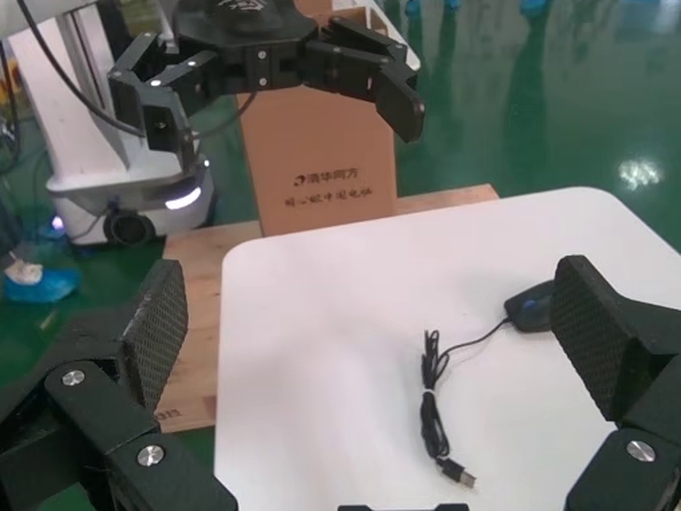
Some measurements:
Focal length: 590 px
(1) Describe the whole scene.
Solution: A black wired mouse with its cable bundled up lies on a white tabletop, with black gripper fingers on both sides of the view. Beyond the table are another black gripper, a brown box with printed characters and a white machine with a glowing light. The floor is shiny and green.
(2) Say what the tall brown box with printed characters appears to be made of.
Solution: Cardboard
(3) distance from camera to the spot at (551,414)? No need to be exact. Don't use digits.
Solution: five hundred forty-six millimetres
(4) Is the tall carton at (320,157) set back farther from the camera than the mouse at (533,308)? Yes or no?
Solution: yes
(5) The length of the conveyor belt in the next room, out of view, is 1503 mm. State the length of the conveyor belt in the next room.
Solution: 1503 mm
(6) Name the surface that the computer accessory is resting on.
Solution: A white tabletop
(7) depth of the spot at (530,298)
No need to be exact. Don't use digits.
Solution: six hundred fifty-eight millimetres
